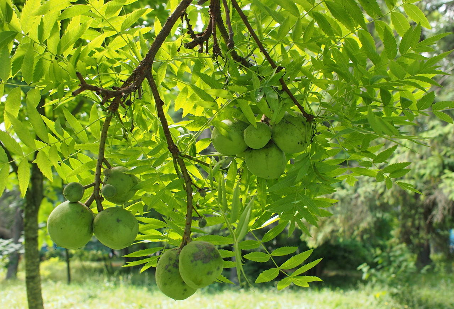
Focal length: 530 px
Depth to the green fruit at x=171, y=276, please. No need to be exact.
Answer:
57 cm
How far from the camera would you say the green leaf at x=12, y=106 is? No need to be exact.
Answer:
63 cm
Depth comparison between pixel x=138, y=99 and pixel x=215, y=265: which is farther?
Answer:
Pixel x=138, y=99
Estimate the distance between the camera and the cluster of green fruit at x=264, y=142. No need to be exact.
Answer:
58 cm
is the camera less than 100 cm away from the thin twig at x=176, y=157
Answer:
Yes
